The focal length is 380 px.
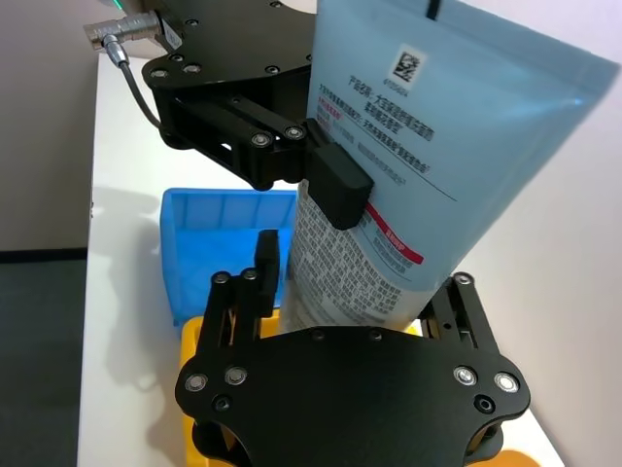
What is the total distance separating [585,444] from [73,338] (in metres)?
1.181

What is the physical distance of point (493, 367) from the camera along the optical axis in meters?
0.117

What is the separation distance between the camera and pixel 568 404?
440 millimetres

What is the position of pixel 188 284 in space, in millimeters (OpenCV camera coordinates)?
(-156, 66, 476)

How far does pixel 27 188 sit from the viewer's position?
0.968 meters

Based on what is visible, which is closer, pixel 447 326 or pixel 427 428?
pixel 427 428

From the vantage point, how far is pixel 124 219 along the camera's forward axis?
0.541 meters

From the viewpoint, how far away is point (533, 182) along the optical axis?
0.478 meters

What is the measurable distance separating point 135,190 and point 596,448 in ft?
2.218

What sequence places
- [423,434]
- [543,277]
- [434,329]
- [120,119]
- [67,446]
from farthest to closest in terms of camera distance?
[67,446] > [120,119] > [543,277] > [434,329] > [423,434]

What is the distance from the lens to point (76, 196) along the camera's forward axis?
1037mm

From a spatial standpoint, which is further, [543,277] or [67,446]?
[67,446]

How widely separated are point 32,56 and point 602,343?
1.043 meters

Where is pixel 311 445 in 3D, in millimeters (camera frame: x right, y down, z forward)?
(0, 56, 100)

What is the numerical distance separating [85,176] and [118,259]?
643 millimetres

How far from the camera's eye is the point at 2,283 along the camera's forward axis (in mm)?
1141

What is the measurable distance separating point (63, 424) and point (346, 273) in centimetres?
111.6

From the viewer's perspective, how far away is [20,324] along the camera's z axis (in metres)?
1.073

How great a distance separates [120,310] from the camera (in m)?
0.441

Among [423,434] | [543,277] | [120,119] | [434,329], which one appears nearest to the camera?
[423,434]

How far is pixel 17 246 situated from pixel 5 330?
0.771ft

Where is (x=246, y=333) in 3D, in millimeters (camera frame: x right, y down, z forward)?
(-25, 38, 143)

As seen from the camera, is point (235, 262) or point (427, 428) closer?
point (427, 428)
